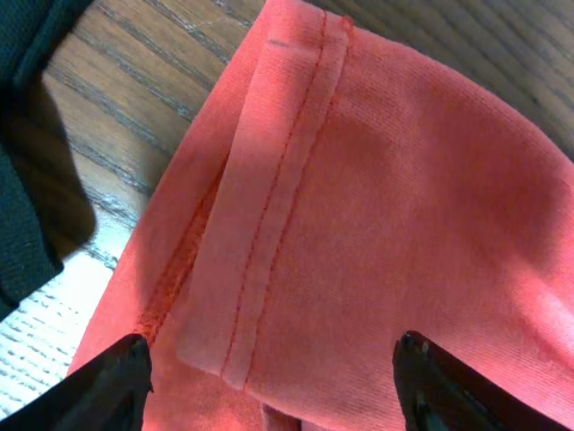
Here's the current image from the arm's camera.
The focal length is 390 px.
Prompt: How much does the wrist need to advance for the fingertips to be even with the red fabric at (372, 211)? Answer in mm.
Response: The fingertips would draw level with the red fabric at (372, 211) after a forward move of 24 mm.

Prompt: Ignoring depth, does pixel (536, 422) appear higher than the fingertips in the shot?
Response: No.

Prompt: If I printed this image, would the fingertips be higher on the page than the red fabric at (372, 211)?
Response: No.

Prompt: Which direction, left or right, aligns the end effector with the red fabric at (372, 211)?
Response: With respect to the fingers, the red fabric at (372, 211) is located on the right.

